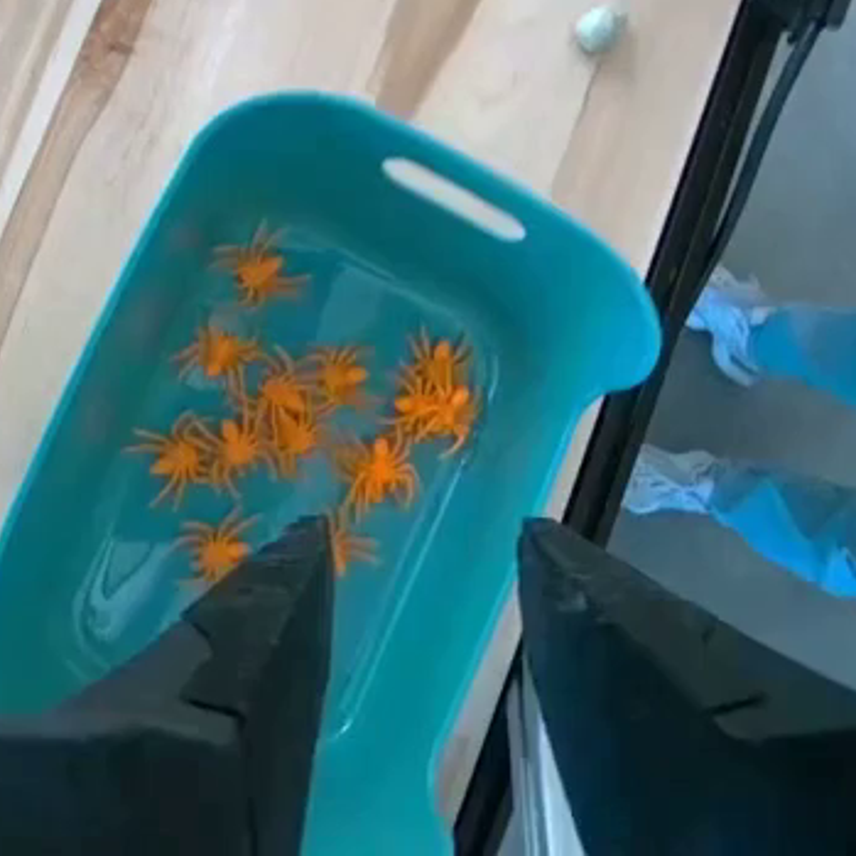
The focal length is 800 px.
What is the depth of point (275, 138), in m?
0.220
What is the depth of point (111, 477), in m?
0.267
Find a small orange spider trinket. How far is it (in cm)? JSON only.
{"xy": [374, 467], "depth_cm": 28.5}
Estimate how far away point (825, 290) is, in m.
1.331
